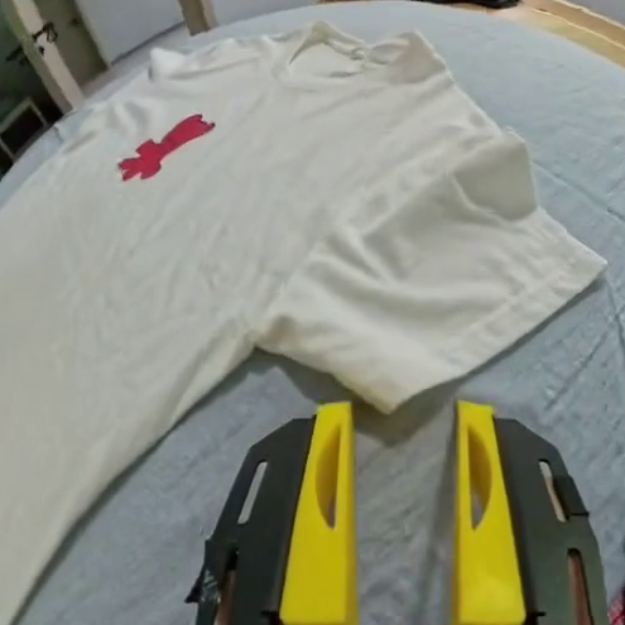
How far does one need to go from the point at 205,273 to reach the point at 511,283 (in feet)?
0.632

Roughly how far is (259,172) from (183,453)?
0.699 ft

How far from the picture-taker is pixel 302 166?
0.903ft

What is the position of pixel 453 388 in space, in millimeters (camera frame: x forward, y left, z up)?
(165, -71, -37)

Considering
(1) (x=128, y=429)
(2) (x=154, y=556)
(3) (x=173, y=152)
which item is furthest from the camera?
(3) (x=173, y=152)

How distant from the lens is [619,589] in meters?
0.088

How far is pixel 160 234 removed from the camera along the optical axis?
0.901 feet

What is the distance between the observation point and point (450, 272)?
198 mm

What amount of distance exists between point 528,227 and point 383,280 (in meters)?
0.109

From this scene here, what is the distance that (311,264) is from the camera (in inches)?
8.28

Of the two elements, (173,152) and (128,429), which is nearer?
(128,429)

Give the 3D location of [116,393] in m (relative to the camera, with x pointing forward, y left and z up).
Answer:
(0.211, 0.128, -0.042)

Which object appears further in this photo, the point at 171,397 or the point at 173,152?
the point at 173,152

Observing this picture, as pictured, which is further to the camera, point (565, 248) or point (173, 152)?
point (173, 152)

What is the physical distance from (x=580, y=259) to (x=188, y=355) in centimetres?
24.9

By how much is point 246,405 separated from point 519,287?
170 mm

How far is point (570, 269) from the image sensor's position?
0.597ft

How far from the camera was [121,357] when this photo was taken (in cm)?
22.3

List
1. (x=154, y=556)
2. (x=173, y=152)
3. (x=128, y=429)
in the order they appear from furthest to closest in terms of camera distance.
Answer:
(x=173, y=152), (x=128, y=429), (x=154, y=556)

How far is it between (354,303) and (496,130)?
203mm

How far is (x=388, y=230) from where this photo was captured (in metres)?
0.214

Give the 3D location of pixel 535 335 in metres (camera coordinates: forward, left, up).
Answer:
(0.170, -0.123, -0.007)

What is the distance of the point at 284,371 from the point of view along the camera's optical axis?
19.2 cm
